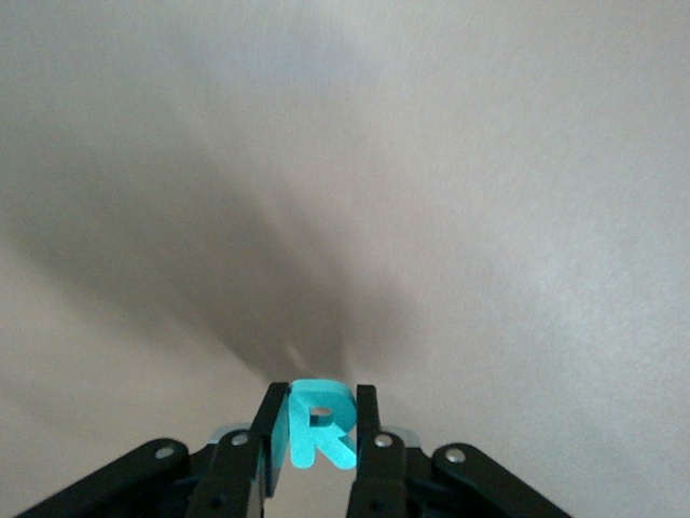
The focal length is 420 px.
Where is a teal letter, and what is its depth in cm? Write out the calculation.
Position in the image: (321, 404)
Edges: (322, 380), (322, 452)
Apparent span = 452 − 380 = 72 px
Actual span ≈ 2.6 cm
Depth = focal length × actual span / apparent span = 420 × 2.6 / 72 = 15.2 cm
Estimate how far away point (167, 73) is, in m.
0.156
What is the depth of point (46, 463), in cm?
20.3
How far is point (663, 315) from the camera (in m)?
0.157
